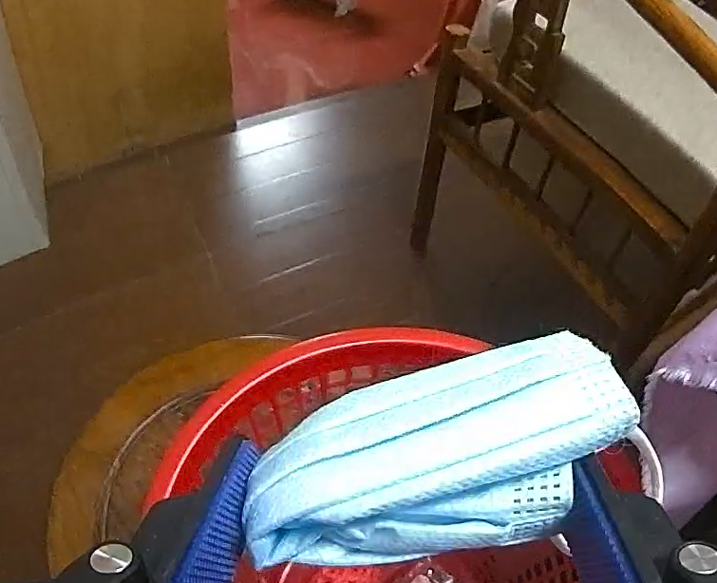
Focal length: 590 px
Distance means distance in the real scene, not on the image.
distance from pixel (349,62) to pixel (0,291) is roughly 54 inches
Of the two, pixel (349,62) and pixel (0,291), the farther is pixel (349,62).
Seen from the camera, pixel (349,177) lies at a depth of 50 inches.
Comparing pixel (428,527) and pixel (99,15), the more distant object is pixel (99,15).
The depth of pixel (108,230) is 44 inches.
